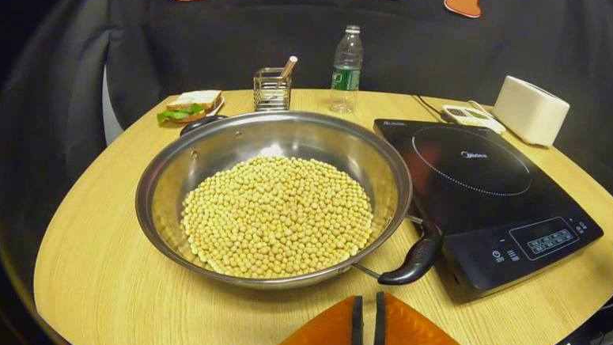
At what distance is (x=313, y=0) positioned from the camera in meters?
0.626

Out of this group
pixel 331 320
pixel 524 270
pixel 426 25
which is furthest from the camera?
pixel 426 25

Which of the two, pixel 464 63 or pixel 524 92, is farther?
pixel 464 63

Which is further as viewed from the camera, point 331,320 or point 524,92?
point 524,92

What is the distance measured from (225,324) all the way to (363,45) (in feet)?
2.832

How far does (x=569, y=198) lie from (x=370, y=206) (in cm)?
33.3

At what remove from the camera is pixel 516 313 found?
0.152 m

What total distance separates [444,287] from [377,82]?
31.00 inches

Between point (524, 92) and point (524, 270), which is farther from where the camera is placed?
point (524, 92)

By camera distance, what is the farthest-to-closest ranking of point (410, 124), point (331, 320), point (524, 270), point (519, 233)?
point (410, 124) → point (519, 233) → point (524, 270) → point (331, 320)

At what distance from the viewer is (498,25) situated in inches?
22.76

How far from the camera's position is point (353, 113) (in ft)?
1.939

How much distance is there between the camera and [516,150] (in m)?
0.351

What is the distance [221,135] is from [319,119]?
0.138 meters

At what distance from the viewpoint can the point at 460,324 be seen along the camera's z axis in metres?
0.161

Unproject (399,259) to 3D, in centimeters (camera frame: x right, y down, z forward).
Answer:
(9.3, 10.4, 23.4)

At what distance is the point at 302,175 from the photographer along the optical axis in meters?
0.322

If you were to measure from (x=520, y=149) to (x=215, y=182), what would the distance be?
0.655 meters

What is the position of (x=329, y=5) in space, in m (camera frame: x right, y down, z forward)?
(0.035, -0.595, 0.637)

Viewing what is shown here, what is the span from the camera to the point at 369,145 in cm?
30.0

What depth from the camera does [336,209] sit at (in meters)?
0.273

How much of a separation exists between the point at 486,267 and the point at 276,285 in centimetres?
17.9

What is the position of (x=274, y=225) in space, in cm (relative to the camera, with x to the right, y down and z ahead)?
(-3.4, 6.1, 25.8)
